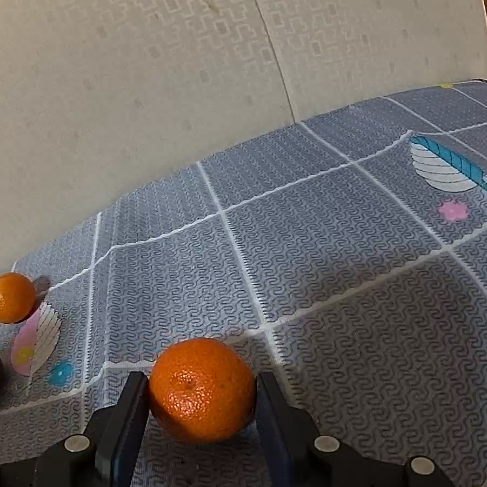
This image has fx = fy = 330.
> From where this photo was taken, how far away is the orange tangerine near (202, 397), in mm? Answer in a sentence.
The distance from the camera to the orange tangerine near (202, 397) is 101 mm.
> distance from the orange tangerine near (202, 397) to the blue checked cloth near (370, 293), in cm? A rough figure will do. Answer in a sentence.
Measured point to point, the orange tangerine near (202, 397) and the blue checked cloth near (370, 293) are 9 cm apart.
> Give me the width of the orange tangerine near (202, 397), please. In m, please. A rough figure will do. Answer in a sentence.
Measured across, the orange tangerine near (202, 397) comes to 0.04 m.
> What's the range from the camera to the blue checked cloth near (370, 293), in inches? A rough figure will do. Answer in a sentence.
The depth of the blue checked cloth near (370, 293) is 5 in.
